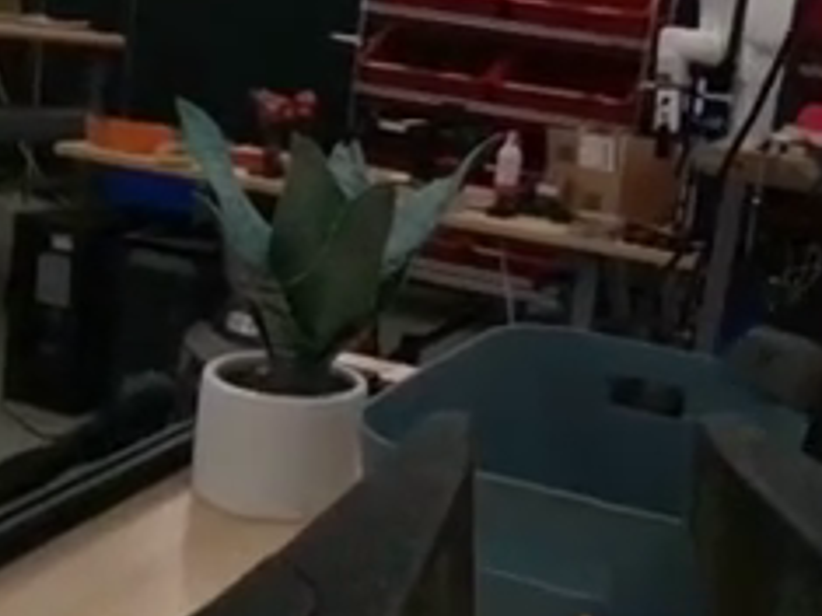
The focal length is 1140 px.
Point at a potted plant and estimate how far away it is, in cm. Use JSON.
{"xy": [323, 257], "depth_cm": 63.9}
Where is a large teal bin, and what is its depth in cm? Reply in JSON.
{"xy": [578, 397], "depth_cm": 69.6}
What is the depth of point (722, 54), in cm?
275.0
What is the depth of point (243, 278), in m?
0.670
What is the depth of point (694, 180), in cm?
281.7
